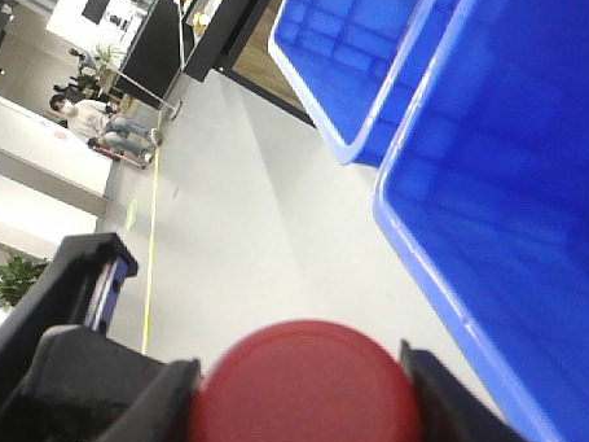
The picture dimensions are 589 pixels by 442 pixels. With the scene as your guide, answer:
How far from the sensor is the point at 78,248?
0.214 meters

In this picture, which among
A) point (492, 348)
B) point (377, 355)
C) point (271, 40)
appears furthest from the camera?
point (271, 40)

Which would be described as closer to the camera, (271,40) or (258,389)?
(258,389)

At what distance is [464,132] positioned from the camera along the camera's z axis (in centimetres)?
37.7

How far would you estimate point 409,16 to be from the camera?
0.806m

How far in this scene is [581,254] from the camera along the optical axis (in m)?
0.421

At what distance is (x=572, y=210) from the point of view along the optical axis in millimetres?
414

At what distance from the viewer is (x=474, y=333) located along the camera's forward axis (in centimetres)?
26.1

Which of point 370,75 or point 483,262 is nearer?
point 483,262

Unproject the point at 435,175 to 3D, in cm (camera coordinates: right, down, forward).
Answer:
(8.5, -2.7, 38.6)

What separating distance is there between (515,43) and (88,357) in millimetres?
296

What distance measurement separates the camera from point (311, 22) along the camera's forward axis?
0.807 meters

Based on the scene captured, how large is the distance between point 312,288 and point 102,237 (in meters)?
2.327

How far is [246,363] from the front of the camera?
10.9cm

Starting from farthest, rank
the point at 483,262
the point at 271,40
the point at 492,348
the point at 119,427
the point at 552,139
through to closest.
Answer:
the point at 271,40 → the point at 552,139 → the point at 483,262 → the point at 492,348 → the point at 119,427

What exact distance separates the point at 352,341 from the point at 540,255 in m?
0.320

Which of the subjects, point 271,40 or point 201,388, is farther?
point 271,40

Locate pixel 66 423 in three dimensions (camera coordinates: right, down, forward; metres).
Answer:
(-0.057, 0.051, 0.160)

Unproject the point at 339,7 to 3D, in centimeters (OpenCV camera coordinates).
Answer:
(5.6, -26.6, 80.1)

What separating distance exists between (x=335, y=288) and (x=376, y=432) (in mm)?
2273

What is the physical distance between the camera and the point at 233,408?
10.3cm

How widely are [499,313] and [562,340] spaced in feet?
0.102

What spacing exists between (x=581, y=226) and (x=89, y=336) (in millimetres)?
352
